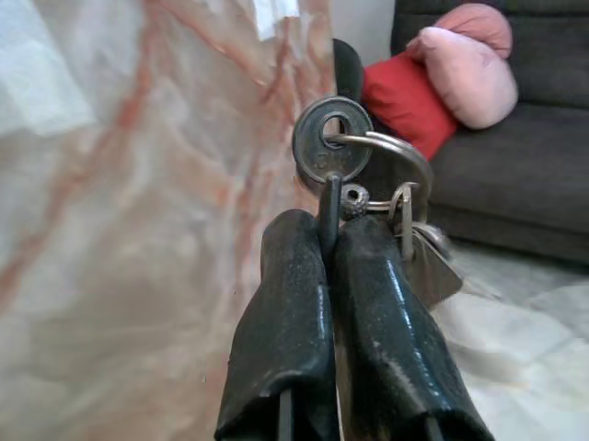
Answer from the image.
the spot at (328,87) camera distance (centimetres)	54
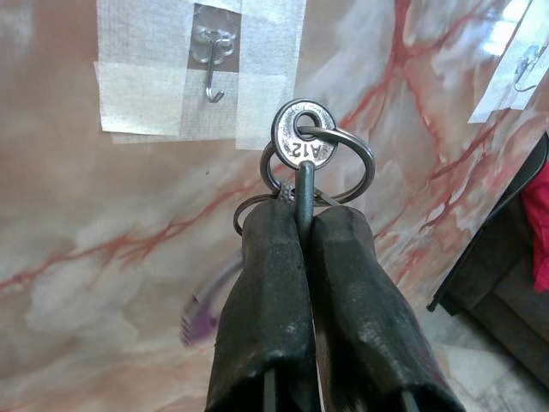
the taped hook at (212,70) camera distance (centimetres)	16
